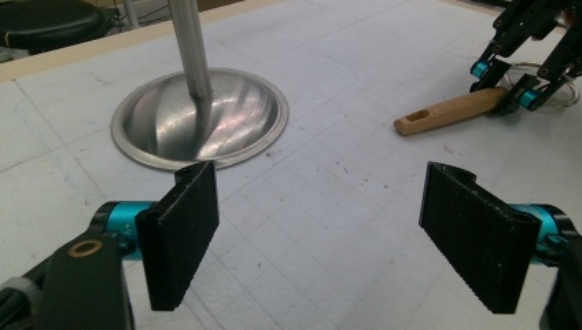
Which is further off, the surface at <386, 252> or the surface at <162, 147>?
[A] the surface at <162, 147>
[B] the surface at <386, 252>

[A]

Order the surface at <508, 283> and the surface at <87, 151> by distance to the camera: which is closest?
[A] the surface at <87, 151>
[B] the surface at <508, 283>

[B]

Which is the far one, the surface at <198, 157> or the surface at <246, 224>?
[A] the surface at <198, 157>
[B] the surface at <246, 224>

[A]

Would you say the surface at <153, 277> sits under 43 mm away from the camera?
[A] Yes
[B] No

[B]

